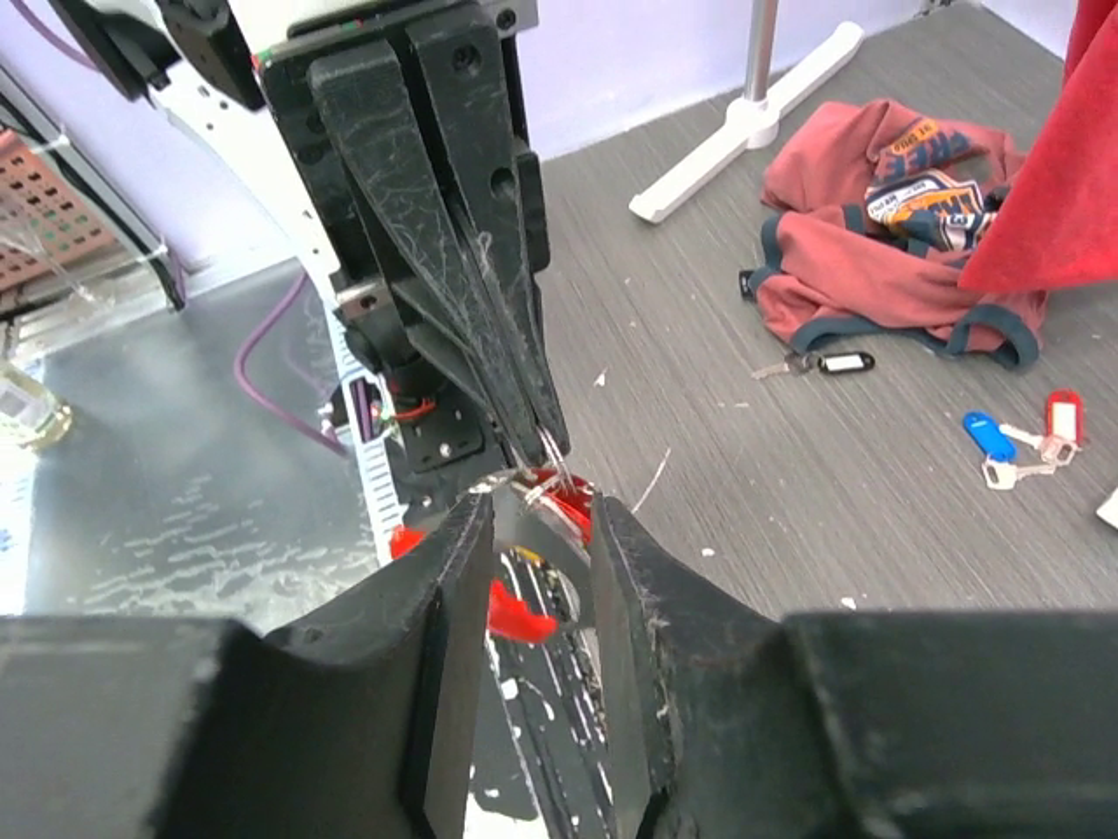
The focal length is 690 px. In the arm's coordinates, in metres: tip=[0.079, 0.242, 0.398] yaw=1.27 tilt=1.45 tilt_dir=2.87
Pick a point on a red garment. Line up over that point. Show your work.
Red garment: pixel (1054, 240)
Spot straight below the gripper: (647, 752)
Error right in the picture ≈ 0.284 m
Error up in the picture ≈ 0.263 m
Picture right, in the arm's axes = (cos(yaw), sin(yaw)) = (cos(1.27), sin(1.27)) = (0.296, 0.955)
Picture up, in the arm's axes = (-sin(yaw), cos(yaw)) = (-0.955, 0.296)
Move = error right × picture right + error up × picture up = 0.284 × (0.296, 0.955) + 0.263 × (-0.955, 0.296) = (-0.167, 0.349) m
Goal = tip + move = (0.079, 0.242) + (-0.167, 0.349) = (-0.088, 0.591) m
Length of the move = √((-0.167)² + 0.349²) = 0.387 m
Already lined up (within 0.02 m)? 0.387 ≥ 0.02, so no
